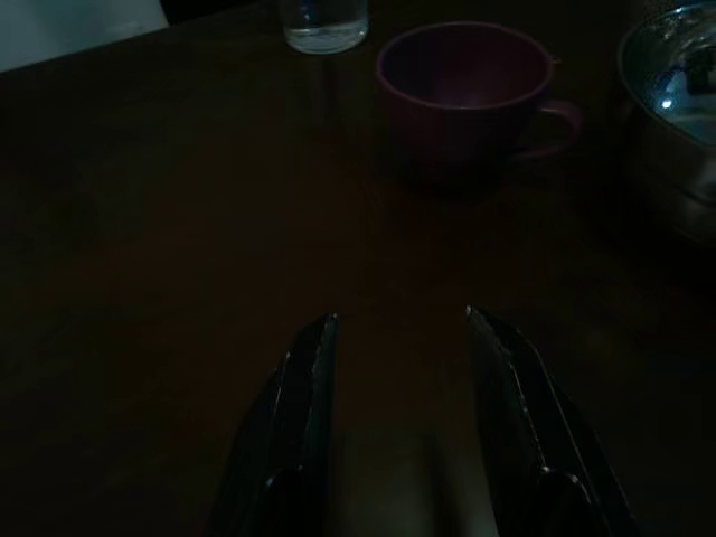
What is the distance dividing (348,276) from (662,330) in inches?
6.09

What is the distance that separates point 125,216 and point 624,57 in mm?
314

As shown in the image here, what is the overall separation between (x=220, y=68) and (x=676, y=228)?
0.371 m

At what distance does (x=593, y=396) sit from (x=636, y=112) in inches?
5.51

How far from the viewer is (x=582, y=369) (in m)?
0.205

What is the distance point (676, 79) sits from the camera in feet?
0.955

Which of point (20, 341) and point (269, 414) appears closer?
point (269, 414)

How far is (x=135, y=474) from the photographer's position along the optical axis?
0.189m

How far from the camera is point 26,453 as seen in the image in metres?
0.199

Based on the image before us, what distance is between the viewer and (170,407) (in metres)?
0.207

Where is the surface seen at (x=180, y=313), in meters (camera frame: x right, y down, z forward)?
(-0.096, 0.025, 0.241)

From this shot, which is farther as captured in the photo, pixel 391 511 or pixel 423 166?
pixel 423 166

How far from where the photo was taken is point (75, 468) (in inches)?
7.62

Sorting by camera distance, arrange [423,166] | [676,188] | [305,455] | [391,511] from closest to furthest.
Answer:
[305,455]
[391,511]
[676,188]
[423,166]

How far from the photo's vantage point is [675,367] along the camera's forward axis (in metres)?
0.202

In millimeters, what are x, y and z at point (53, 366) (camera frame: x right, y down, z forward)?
(-155, 50, 228)

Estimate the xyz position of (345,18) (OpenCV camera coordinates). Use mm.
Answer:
(-15, -218, 399)

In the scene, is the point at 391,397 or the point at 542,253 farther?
the point at 542,253

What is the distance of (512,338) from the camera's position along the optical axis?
8.6 cm

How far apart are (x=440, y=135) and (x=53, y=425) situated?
23.8 cm

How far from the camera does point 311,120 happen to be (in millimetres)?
345

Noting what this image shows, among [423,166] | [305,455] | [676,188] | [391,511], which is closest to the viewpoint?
[305,455]

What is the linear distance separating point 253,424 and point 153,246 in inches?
9.10
